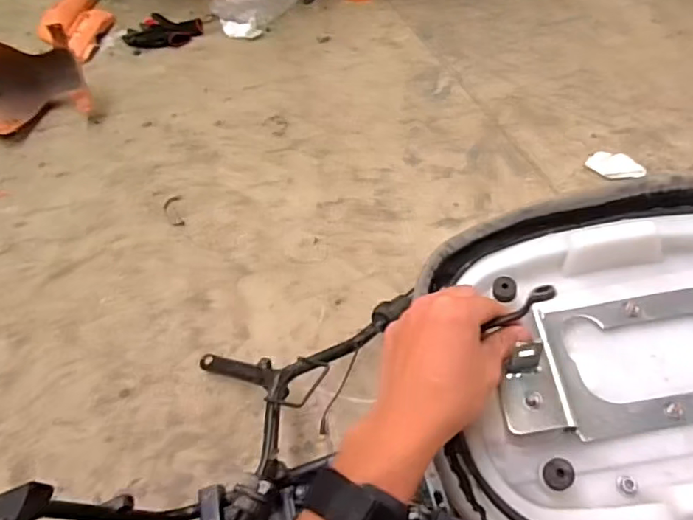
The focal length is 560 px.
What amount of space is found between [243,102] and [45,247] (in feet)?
1.86

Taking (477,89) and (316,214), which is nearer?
(316,214)

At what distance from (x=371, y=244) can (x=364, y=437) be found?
0.80 metres

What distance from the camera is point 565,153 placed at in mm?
1196

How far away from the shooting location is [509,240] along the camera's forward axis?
47.0 cm

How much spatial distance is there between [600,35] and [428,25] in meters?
0.48

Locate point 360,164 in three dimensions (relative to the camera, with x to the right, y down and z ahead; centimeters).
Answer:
(3.7, -22.0, 126.0)

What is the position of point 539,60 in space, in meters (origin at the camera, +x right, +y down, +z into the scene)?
(0.511, -0.529, 1.405)

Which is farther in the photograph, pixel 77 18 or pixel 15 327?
pixel 77 18

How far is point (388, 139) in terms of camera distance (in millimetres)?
1296

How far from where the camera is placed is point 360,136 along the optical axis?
1.31 meters

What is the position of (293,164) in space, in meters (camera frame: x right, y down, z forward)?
(-0.118, -0.221, 1.278)

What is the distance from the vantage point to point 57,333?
3.475 ft

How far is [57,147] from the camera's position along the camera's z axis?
1416 millimetres

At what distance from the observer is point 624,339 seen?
0.42 meters

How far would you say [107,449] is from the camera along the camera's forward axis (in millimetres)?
913

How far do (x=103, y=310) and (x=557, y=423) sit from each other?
928mm

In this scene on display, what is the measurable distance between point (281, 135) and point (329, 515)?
1142mm

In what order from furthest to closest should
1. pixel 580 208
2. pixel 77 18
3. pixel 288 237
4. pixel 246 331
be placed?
pixel 77 18 → pixel 288 237 → pixel 246 331 → pixel 580 208

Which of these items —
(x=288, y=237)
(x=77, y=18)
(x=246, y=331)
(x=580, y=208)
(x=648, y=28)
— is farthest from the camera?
(x=77, y=18)

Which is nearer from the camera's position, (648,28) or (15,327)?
(15,327)

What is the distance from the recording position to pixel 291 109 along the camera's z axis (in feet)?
4.56

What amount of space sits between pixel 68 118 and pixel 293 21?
0.69 metres
